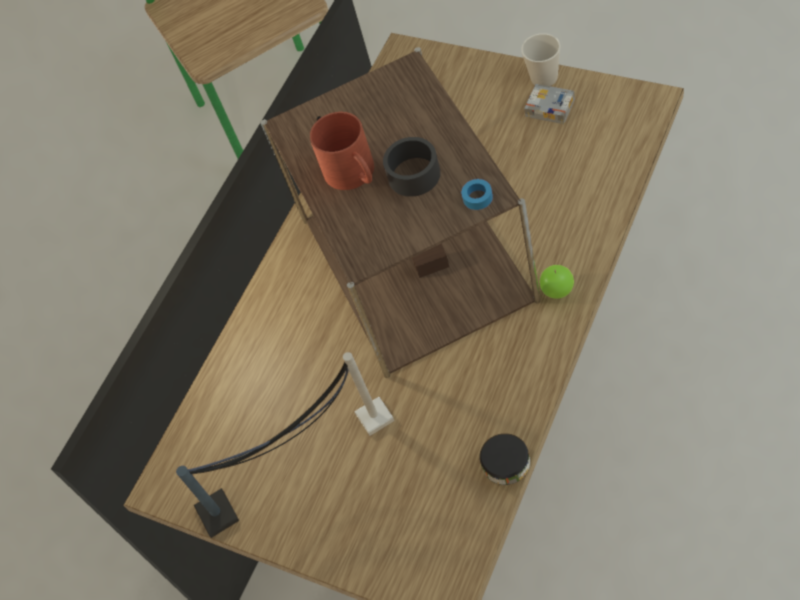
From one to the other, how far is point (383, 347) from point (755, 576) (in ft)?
3.71

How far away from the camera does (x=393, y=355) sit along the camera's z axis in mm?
2182

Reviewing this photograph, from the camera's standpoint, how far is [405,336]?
219.9cm

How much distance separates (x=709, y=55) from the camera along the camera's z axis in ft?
11.65

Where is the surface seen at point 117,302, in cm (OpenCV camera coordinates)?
(-83.9, 0.7, 346.3)

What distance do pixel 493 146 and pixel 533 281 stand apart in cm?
40.5

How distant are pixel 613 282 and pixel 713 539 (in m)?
0.77

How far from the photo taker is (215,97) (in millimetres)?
3318

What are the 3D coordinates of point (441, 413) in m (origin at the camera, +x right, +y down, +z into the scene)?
(0.075, 0.205, 2.107)

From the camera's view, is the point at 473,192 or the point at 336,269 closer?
the point at 473,192

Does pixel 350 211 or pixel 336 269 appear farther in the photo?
pixel 336 269

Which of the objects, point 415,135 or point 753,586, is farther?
point 753,586

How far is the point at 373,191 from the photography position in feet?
6.58

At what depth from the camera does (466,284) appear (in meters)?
2.24

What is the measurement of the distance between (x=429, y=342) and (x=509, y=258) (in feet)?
0.77

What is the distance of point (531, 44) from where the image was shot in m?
2.45

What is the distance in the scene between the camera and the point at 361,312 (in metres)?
1.97
